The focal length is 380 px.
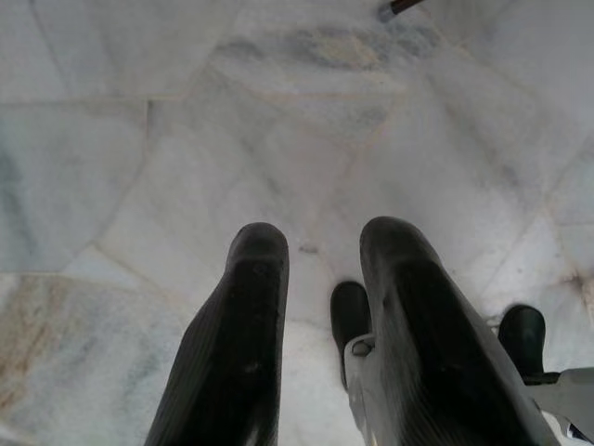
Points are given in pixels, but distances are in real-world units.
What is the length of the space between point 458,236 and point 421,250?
61.7 cm

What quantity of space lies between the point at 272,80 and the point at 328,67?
10.1 cm

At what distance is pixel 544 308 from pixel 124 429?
2.509 ft

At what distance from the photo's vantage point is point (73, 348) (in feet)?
2.220

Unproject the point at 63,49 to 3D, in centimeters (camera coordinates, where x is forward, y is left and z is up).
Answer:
(69.1, 43.8, 31.8)

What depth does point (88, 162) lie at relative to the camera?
68.2 cm

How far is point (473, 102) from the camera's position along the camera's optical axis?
0.654 metres

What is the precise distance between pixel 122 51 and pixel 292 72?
315 millimetres

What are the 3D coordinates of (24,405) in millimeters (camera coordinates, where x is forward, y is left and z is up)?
(681, 500, -331)

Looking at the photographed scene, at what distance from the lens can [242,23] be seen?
673 millimetres

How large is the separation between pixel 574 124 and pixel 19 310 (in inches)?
40.92

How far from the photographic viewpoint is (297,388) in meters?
0.655

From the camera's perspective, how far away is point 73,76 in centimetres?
68.8

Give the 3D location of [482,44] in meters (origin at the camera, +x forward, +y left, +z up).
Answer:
(0.655, -0.316, 0.311)

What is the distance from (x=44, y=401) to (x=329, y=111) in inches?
28.77

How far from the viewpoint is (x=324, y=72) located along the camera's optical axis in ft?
2.181

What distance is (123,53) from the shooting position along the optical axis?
0.682m

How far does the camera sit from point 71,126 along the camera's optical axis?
2.251 feet
